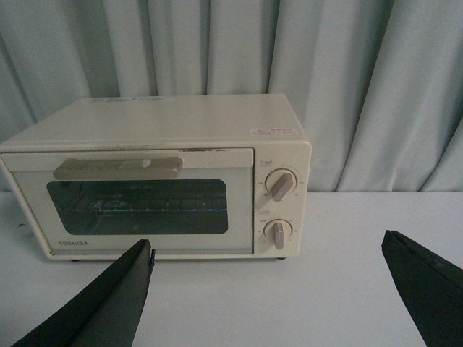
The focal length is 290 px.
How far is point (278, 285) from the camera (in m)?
0.39
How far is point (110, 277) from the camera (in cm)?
7.8
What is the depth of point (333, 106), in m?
0.47
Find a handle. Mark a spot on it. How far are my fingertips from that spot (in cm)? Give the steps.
Where the fingertips would meet: at (254, 241), depth ≈ 10.0 cm
Handle: at (74, 169), depth ≈ 29.5 cm
Forward = object depth - fingertip depth = 29.5 - 10.0 = 19.5 cm
Right of the fingertips ≈ -16.9 cm
Down from the fingertips ≈ -3.0 cm
Total distance = sqrt(forward^2 + right^2 + down^2) = sqrt(19.5^2 + (-16.9)^2 + (-3.0)^2) = 26.0 cm
